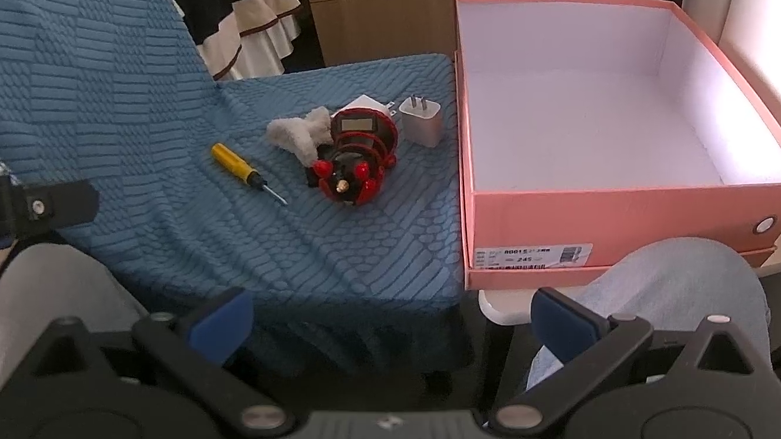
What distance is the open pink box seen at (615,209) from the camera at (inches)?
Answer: 10.4
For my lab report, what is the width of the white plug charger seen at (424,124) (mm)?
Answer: 46
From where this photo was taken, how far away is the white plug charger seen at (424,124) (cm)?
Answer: 44.8
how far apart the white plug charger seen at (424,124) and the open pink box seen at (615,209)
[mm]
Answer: 233
